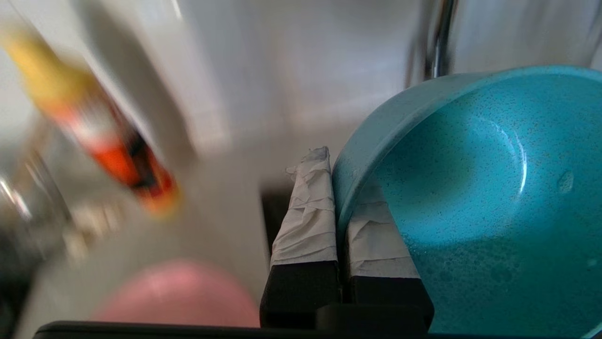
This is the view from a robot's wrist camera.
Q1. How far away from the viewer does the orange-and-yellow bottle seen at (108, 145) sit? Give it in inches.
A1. about 11.7in

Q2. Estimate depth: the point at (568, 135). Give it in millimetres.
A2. about 117mm

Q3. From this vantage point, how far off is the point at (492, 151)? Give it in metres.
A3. about 0.136m

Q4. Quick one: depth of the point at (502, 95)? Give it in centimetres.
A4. about 12.0cm

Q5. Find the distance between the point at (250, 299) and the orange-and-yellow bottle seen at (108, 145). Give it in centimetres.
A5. about 20.6cm

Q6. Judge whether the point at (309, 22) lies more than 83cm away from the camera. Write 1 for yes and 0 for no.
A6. 0

